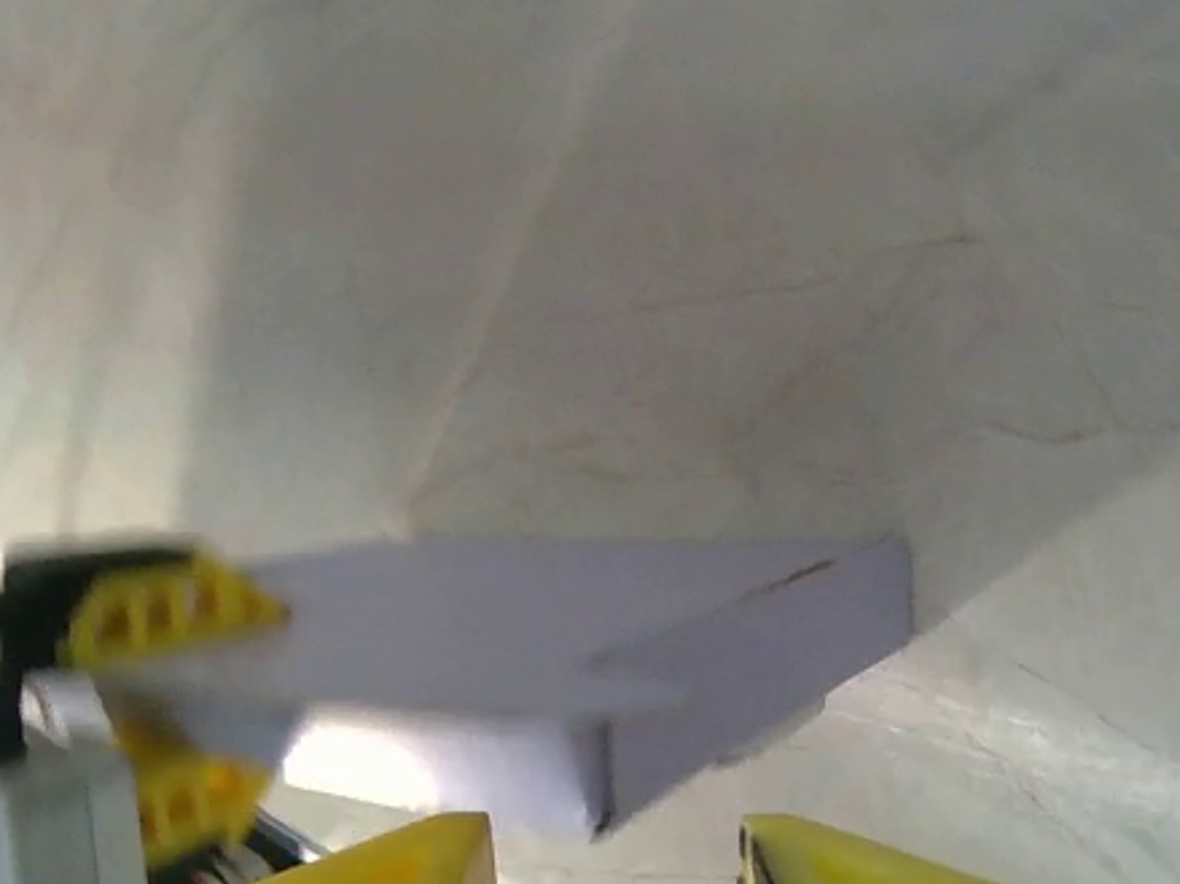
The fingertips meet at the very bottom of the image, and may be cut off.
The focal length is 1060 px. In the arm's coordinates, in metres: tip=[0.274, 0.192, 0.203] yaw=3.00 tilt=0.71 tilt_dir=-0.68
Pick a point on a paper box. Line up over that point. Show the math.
Paper box: pixel (560, 632)
Where the gripper would land: (1101, 534)
Error right in the image: about -0.092 m
Error up in the image: about -0.017 m
Image right, in the arm's axes = (cos(yaw), sin(yaw)) = (cos(3.00), sin(3.00)) = (-0.990, 0.141)
Image up, in the arm's axes = (-sin(yaw), cos(yaw)) = (-0.141, -0.990)
Move = error right * image right + error up * image up = -0.092 * (-0.990, 0.141) + (-0.017) * (-0.141, -0.990) = (0.093, 0.004) m
Target = tip + move = (0.274, 0.192) + (0.093, 0.004) = (0.367, 0.196) m
Distance to move = sqrt(0.093^2 + 0.004^2) = 0.093 m
Lined up before the move (within 0.02 m)? 0.093 >= 0.02, so no
